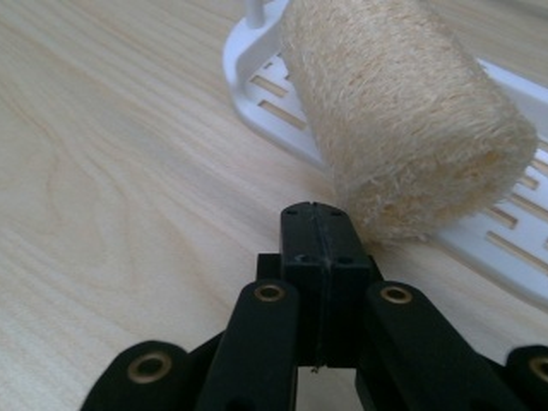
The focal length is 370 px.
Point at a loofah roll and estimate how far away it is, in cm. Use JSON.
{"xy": [427, 137], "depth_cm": 8.9}
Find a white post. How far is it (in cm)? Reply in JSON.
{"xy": [257, 21], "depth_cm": 14.8}
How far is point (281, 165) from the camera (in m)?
0.14
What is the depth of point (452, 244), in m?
0.12
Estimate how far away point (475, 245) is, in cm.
11.9
